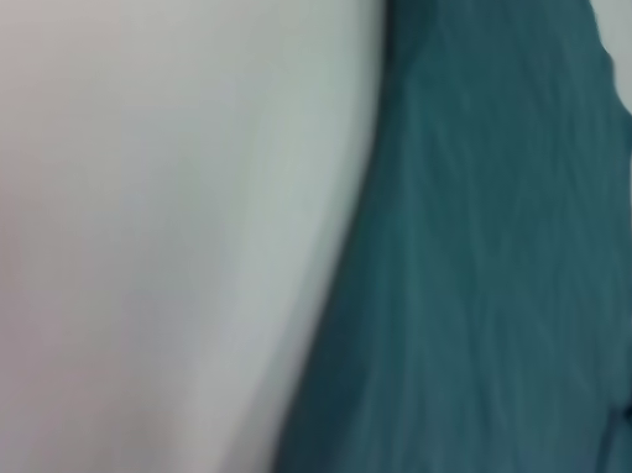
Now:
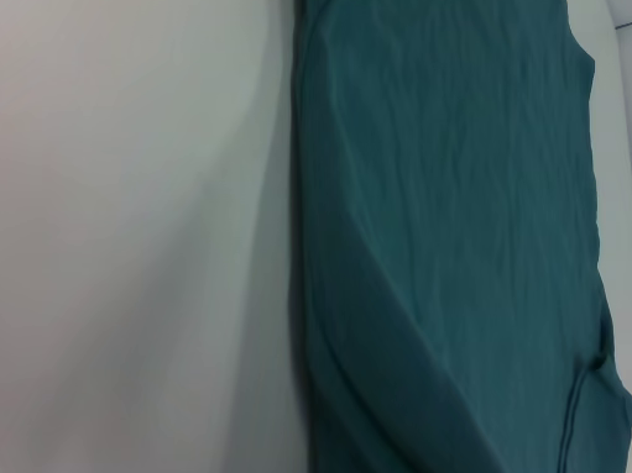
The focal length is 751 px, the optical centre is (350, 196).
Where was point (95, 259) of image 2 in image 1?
[229, 250]
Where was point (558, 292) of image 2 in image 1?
[596, 338]
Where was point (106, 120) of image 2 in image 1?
[242, 140]
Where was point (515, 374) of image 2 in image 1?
[553, 409]
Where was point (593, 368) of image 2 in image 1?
[626, 415]
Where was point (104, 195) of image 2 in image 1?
[238, 200]
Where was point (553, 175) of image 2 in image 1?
[595, 228]
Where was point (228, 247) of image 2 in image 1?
[322, 255]
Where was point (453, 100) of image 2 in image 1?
[508, 148]
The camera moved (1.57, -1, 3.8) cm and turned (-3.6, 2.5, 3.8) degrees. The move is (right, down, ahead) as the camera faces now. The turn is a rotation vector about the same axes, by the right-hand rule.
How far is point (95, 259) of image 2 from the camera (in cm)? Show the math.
Match in image 1: (229, 250)
Lens distortion: small
With the camera's turn undone = (229, 250) rotated by (3.6, -2.5, -3.8) degrees = (198, 212)
Disparity in x = 198 - 95 = 103 px
Pixels from centre = 198 - 350 = -152 px
Depth = (focal length × move right - pixels from centre × move ahead) / disparity = (751 × 1.57 - (-152) × 3.8) / 103 = (1179.07 - (-577.6)) / 103 = 1756.67 / 103 = 17.1 cm
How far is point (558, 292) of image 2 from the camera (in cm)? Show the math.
Match in image 1: (596, 338)
Lens distortion: small
With the camera's turn undone = (596, 338) rotated by (3.6, -2.5, -3.8) degrees = (565, 273)
Disparity in y = 273 - 292 = -19 px
Pixels from centre = 273 - 196 = 77 px
Depth = (focal length × move down - pixels from centre × move ahead) / disparity = (751 × (-1) - 77 × 3.8) / (-19) = (-751 - 292.6) / (-19) = -1043.6 / (-19) = 54.9 cm
